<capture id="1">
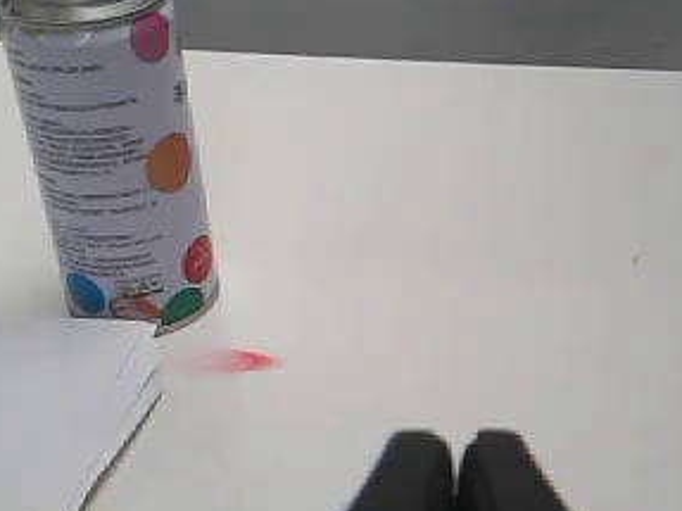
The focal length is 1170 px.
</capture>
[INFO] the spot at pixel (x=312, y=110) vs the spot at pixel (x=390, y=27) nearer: spot at pixel (x=312, y=110)
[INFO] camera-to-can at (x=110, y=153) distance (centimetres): 43.0
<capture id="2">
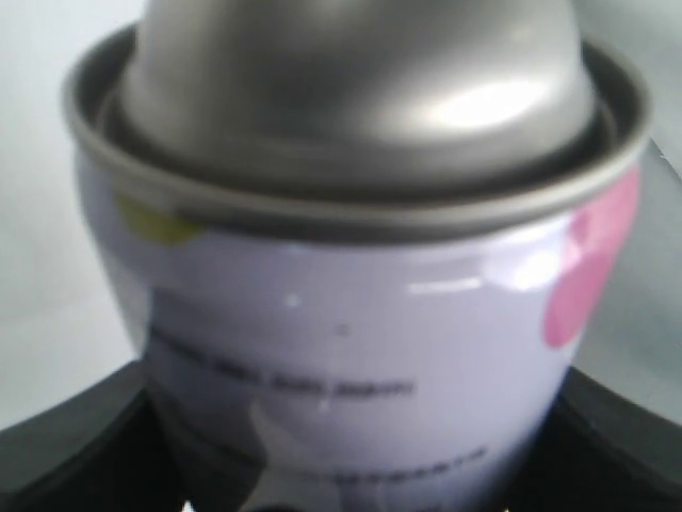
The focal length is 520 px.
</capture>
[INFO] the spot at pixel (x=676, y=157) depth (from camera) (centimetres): 62.6
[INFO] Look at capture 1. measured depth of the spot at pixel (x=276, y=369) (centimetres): 44.6
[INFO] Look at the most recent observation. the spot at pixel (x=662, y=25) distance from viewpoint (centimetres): 59.7
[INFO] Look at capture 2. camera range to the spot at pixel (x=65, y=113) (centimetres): 20.6
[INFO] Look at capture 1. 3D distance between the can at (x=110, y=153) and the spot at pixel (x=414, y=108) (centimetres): 24.0
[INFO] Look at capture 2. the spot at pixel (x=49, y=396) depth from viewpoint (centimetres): 19.2
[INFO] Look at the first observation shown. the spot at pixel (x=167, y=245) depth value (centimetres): 46.0
